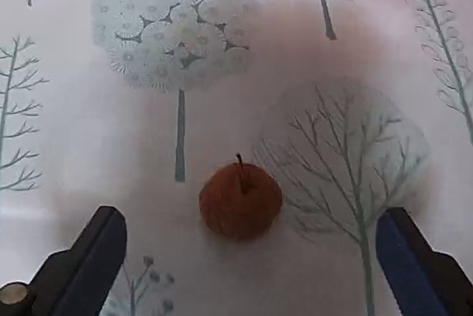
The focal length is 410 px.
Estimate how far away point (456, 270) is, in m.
0.08
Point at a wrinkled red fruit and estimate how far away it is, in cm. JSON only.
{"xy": [239, 201], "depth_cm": 14.5}
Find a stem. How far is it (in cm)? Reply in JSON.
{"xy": [180, 123], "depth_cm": 18.0}
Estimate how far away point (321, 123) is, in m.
0.20
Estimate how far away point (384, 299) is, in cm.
16.3
